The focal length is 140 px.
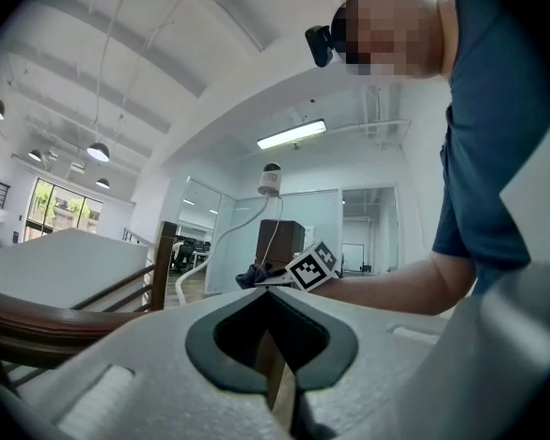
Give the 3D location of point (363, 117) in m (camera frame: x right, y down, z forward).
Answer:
(1.535, -1.760, 1.911)

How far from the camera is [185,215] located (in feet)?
10.727

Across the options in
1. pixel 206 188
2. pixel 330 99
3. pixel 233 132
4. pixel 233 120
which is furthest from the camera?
pixel 206 188

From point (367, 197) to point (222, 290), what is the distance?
3645 millimetres

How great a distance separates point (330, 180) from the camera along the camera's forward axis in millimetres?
2428

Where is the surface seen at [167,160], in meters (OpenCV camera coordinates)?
(-1.517, -0.849, 1.634)

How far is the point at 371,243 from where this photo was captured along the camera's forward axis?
2.653m

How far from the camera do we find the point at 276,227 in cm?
49.6

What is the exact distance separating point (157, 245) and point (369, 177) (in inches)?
121.74

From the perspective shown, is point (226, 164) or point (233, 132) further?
point (226, 164)

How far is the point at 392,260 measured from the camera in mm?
1844

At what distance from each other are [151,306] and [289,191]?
2.748 meters

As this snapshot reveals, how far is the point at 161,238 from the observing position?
118.7cm

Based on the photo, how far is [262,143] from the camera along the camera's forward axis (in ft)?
7.486

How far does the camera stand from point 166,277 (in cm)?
119.8

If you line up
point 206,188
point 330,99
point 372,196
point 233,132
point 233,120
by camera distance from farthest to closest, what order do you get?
point 206,188, point 372,196, point 330,99, point 233,132, point 233,120

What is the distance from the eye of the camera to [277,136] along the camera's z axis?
2085 mm

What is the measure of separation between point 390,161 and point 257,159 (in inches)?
115.95

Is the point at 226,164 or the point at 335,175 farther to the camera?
the point at 226,164

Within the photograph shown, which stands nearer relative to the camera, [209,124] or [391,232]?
[209,124]

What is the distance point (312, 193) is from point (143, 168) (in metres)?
5.414

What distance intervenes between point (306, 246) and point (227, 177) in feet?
8.053

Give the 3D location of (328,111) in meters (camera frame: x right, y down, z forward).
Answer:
(0.915, -1.839, 1.977)
